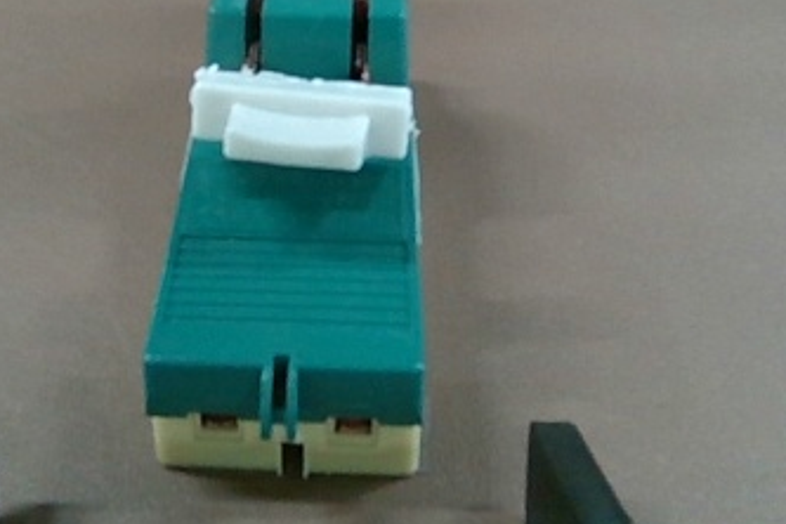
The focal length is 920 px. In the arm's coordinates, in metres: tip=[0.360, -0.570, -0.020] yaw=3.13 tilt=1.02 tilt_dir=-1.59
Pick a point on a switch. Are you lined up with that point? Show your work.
Switch: at (286, 265)
Where the gripper would land if lowered straight down: (261, 478)
Offset right in the image ≈ 0.005 m
Offset up in the image ≈ 0.014 m
Image right, in the arm's axes = (cos(yaw), sin(yaw)) = (cos(3.13), sin(3.13)) = (-1.000, 0.012)
Image up, in the arm's axes = (-sin(yaw), cos(yaw)) = (-0.012, -1.000)
Move = offset right × image right + offset up × image up = 0.005 × (-1.000, 0.012) + 0.014 × (-0.012, -1.000) = (-0.005, -0.014) m
New position = tip + move = (0.360, -0.570) + (-0.005, -0.014) = (0.355, -0.584) m
Length of the move = √((-0.005)² + (-0.014)²) = 0.015 m
Lined up (within 0.02 m)? 0.015 < 0.02, so yes
